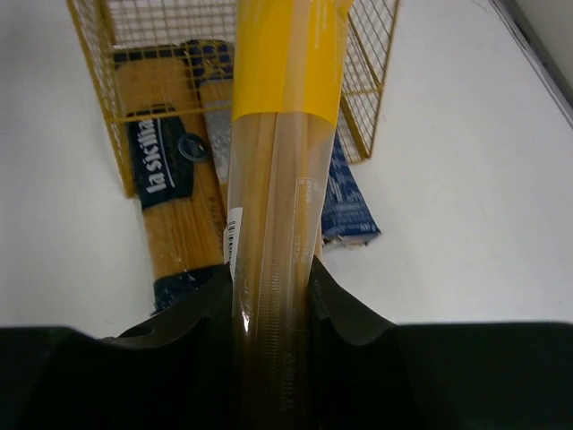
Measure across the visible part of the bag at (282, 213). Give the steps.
Physical size ≈ 3.7 cm
Edges: (228, 210), (321, 216)
Apparent size = √((321 - 228)² + (216 - 210)²) = 93 px
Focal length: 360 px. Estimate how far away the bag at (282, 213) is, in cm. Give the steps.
Depth = focal length · physical size / apparent size = 360 · 3.7 / 93 = 14.3 cm
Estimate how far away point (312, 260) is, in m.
0.13
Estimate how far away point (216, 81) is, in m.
0.36
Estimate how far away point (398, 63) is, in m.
0.47
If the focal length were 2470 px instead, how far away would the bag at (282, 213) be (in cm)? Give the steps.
Depth = focal length · physical size / apparent size = 2470 · 3.7 / 93 = 98.3 cm
